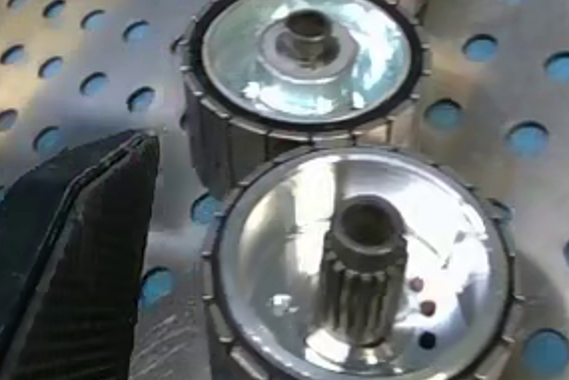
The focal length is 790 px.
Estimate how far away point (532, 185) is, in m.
0.123
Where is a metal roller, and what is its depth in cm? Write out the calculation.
Pixel: (360, 307)
Edges: (208, 331), (519, 308)
Size in pixels = sqrt((519 - 208)^2 + (331 - 308)^2) = 312 px
Physical size ≈ 3.5 cm
Depth = focal length * physical size / size in pixels = 790 * 3.5 / 312 = 8.9 cm
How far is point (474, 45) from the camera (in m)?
0.147
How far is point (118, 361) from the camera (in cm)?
8.3
